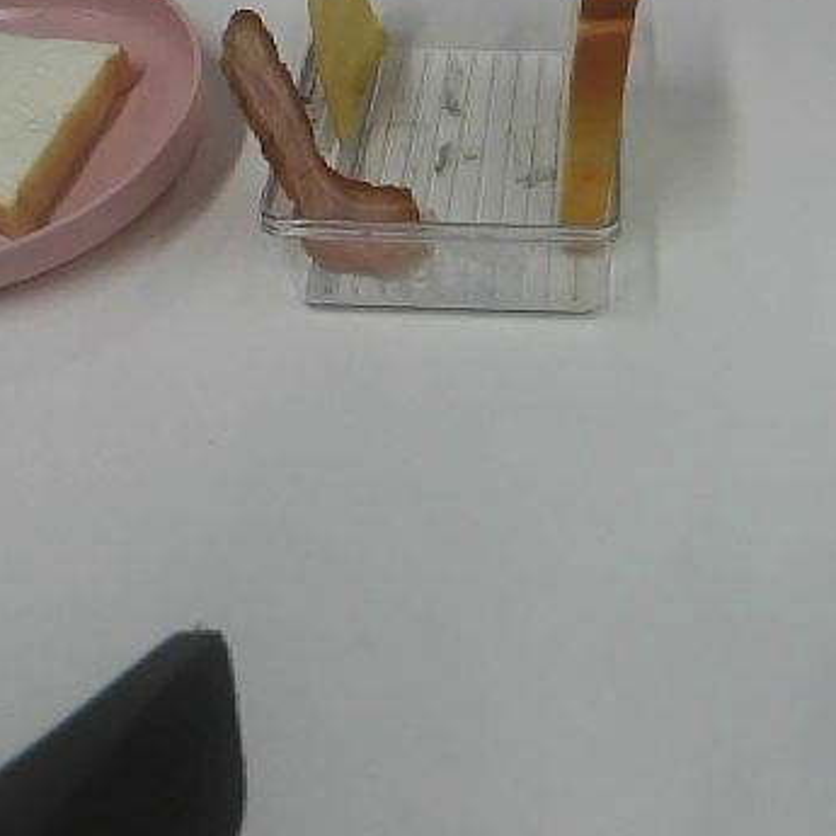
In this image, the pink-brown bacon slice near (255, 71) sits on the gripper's left.
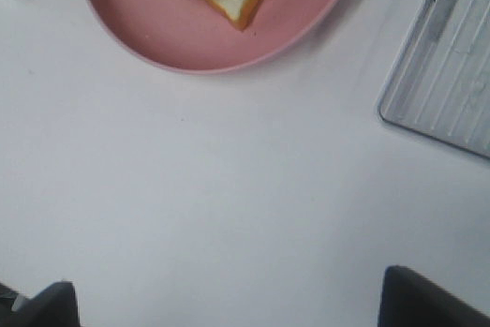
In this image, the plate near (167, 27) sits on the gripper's left.
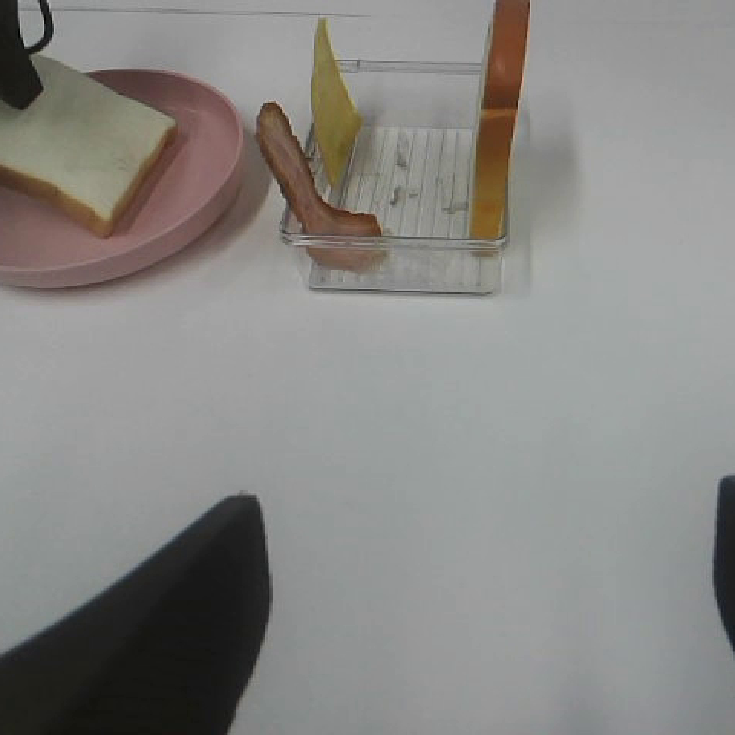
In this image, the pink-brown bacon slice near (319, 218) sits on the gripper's left.
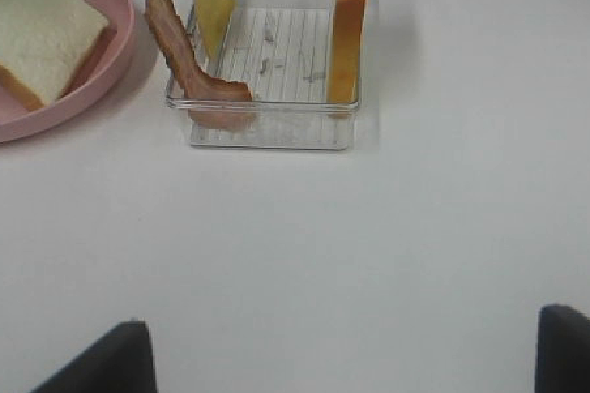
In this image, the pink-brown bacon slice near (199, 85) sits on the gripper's left.
